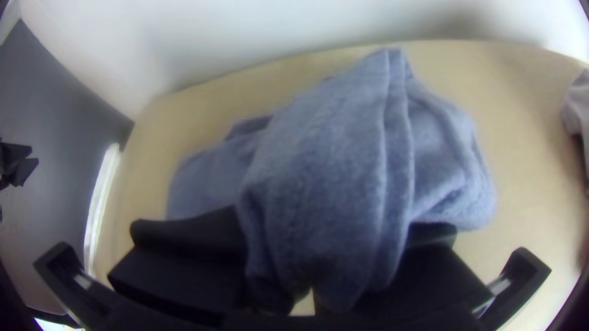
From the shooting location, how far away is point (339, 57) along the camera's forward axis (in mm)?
266

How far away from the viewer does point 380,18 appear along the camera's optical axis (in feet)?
1.052

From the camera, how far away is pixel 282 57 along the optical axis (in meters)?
0.469

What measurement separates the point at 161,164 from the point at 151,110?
0.286 metres

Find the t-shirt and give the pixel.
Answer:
(331, 178)

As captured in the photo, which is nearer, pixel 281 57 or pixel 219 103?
pixel 219 103

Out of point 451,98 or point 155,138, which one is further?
point 155,138

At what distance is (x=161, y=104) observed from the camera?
49.2 centimetres

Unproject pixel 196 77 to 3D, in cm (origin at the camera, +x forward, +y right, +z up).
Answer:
(59.7, -31.4, 20.1)

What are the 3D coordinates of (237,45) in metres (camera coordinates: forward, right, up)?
(0.454, -0.136, 0.226)

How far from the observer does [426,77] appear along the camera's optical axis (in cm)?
19.3

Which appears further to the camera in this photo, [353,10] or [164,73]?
[164,73]

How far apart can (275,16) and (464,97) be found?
0.359 metres

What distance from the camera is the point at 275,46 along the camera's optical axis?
17.39 inches

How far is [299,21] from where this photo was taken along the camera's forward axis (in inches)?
14.51

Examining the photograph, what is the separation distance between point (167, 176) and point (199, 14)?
0.351m

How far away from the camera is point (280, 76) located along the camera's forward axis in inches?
11.77

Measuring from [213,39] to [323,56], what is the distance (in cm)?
31.4
